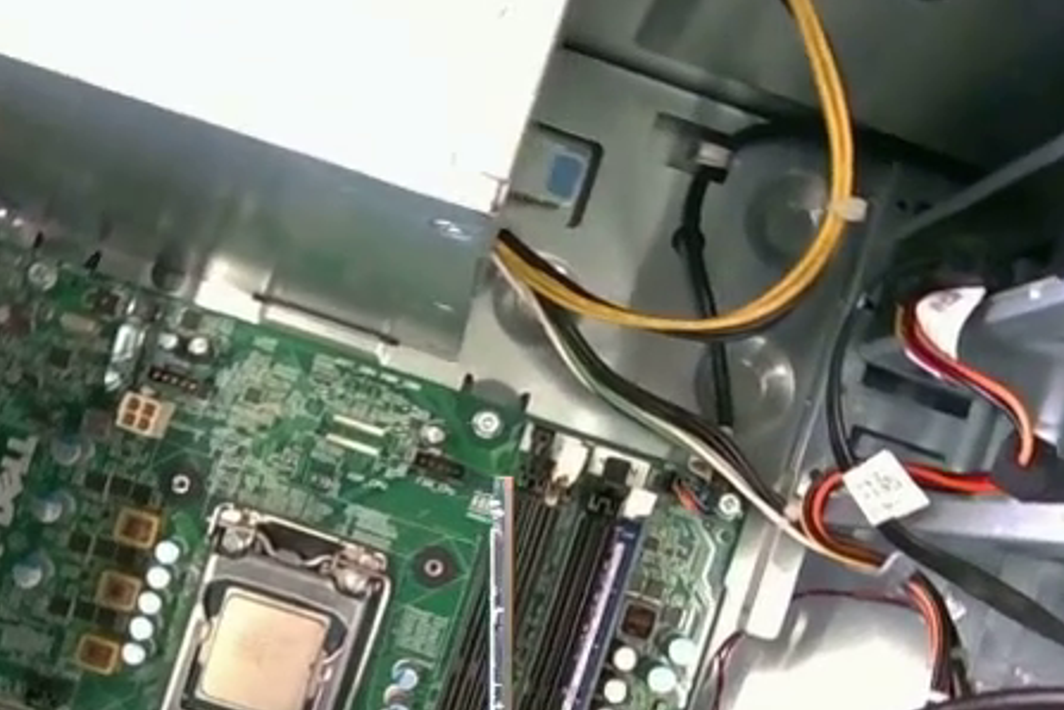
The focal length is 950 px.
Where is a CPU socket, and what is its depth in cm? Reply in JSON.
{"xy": [286, 618], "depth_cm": 26.0}
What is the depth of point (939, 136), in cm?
25.6
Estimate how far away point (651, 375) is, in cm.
27.9
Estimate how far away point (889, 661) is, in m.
0.286
